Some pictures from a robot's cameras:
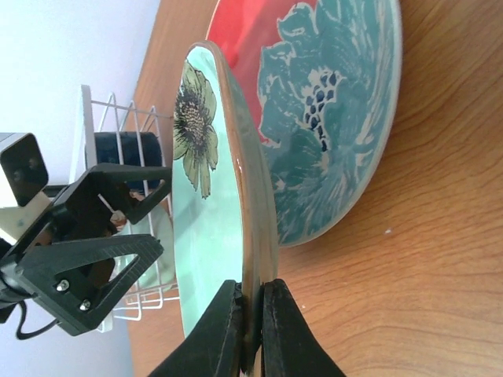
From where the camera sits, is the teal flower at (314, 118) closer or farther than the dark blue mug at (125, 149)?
closer
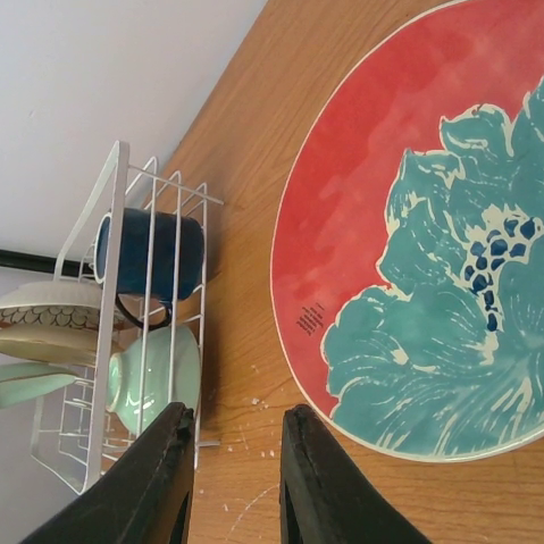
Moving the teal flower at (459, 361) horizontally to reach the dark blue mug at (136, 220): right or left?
left
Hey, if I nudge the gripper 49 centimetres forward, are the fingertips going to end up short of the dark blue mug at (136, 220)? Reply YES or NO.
NO
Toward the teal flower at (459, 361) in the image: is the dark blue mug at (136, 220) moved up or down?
down
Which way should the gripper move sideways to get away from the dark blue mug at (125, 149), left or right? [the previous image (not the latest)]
right
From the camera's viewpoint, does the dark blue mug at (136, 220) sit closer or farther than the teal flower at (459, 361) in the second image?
farther
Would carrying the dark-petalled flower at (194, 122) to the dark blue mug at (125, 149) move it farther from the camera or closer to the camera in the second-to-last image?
farther
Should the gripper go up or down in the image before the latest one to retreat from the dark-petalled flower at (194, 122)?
down
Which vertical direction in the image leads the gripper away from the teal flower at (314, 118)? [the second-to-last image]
down
